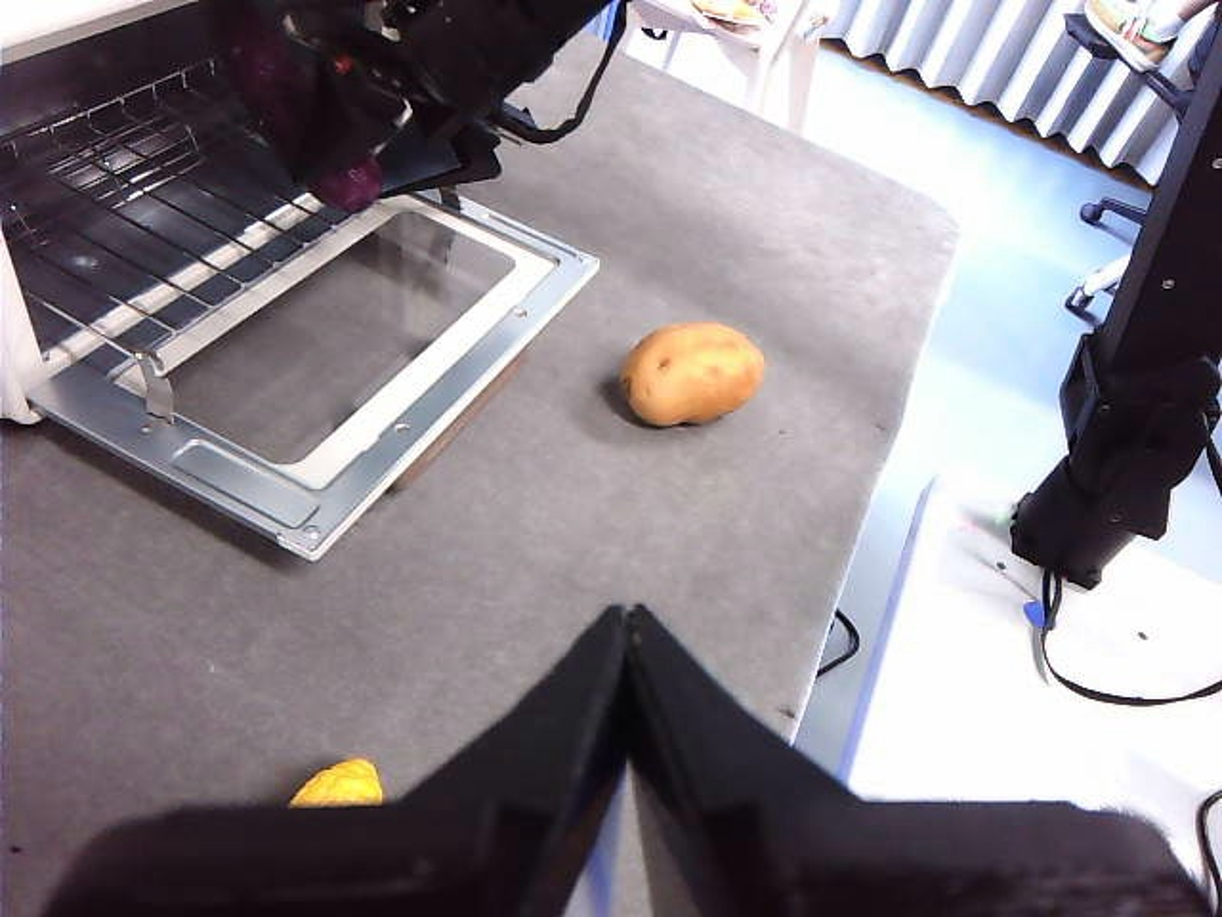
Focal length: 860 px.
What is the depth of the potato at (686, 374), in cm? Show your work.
Real span ≈ 8.9 cm
Edge pixels: (621, 374), (762, 374)
Span in the image = 762 - 621 = 141 px
Depth = focal length · real span / span in the image = 860 · 8.9 / 141 = 54.3 cm
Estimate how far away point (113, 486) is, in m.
0.430
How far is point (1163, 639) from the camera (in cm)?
52.9
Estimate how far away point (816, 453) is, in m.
0.573
